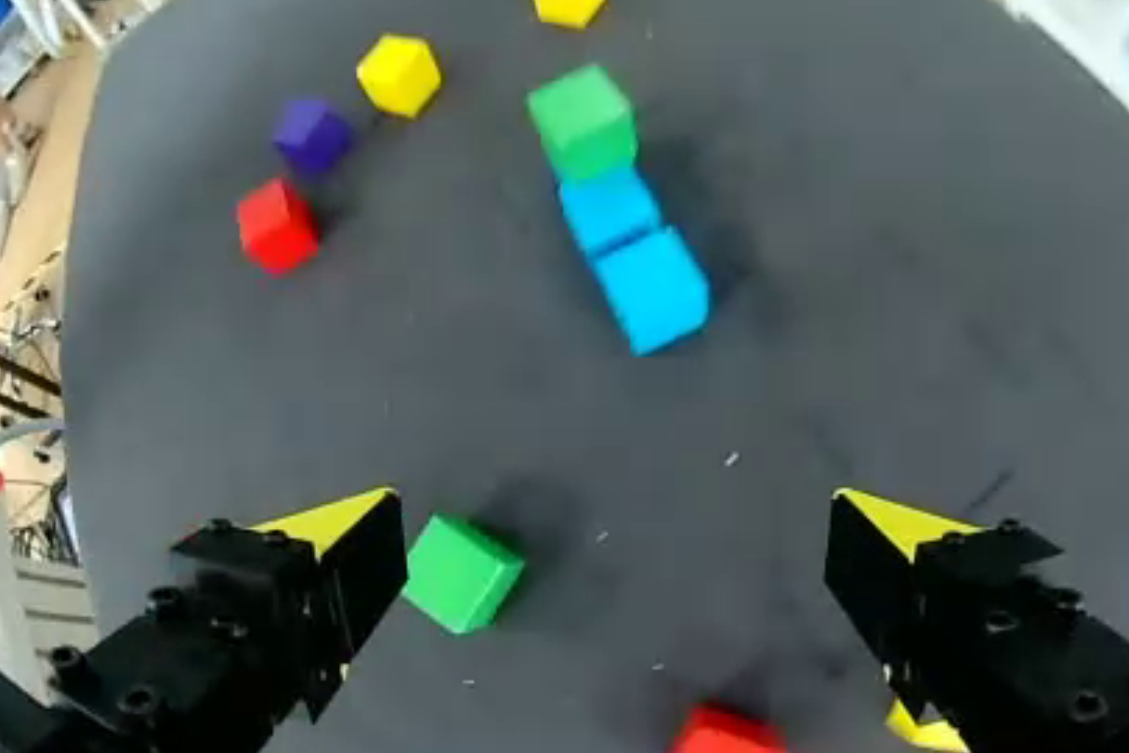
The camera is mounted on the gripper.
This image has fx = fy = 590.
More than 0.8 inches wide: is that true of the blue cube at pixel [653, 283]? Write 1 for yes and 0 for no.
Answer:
1
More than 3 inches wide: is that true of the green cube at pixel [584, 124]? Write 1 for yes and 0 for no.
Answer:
0
